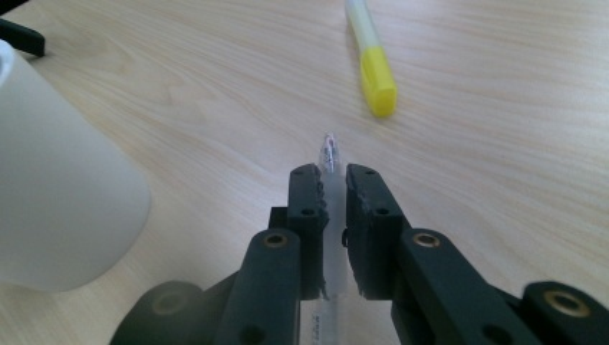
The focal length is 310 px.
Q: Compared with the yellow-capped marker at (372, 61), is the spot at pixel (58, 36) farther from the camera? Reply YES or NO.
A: YES
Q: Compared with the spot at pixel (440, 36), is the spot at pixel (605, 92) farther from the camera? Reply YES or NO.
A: NO
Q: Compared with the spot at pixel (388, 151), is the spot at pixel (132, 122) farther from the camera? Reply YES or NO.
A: YES
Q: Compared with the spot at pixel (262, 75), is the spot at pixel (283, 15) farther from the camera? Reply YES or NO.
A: YES
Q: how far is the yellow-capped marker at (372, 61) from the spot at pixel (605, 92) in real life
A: approx 133 mm
